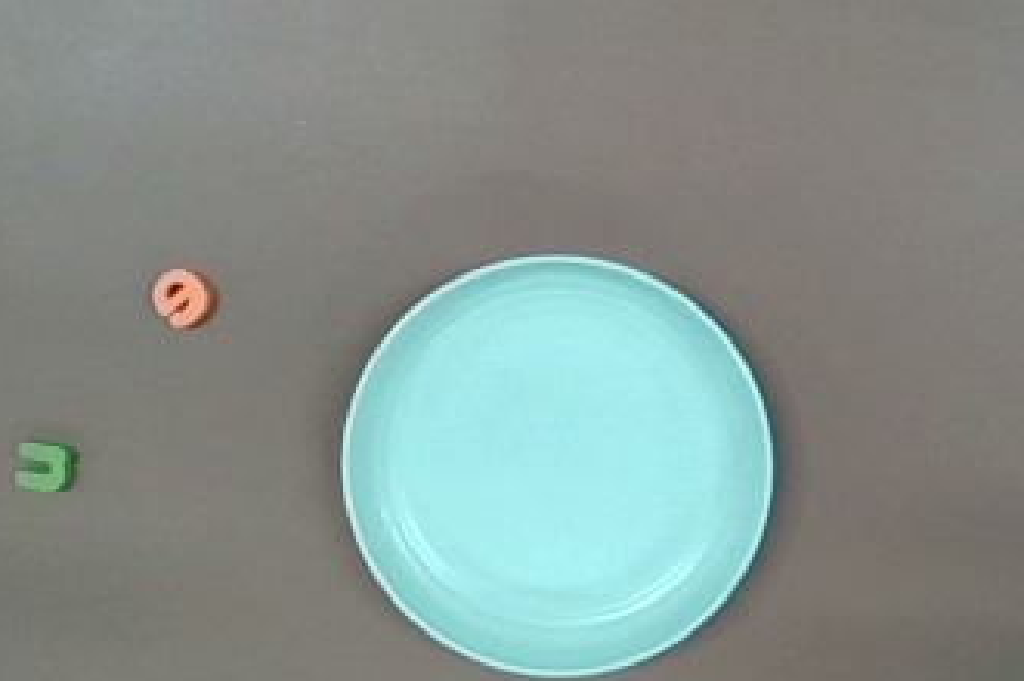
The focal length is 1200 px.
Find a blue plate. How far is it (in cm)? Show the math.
Pixel: (555, 465)
Opposite edges: (344, 467), (771, 467)
Size in the image = 771 - 344 = 427 px
True size: about 19.7 cm
Depth = focal length * true size / size in the image = 1200 * 19.7 / 427 = 55.4 cm
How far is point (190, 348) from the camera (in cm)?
57.2
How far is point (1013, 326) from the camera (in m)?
0.561
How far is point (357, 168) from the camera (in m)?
0.559
